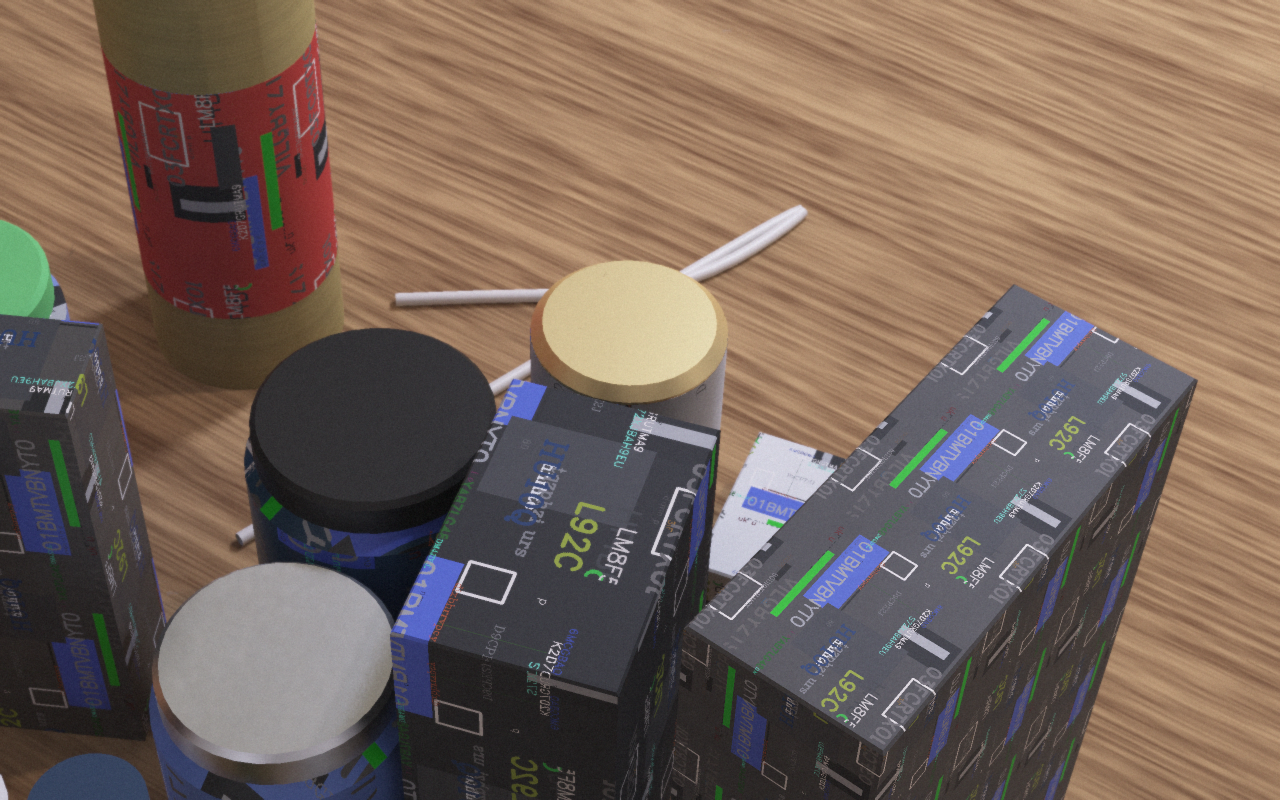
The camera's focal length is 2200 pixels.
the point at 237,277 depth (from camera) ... 822 millimeters
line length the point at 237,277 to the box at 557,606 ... 273 millimeters
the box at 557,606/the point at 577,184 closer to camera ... The box at 557,606
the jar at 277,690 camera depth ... 640 millimeters
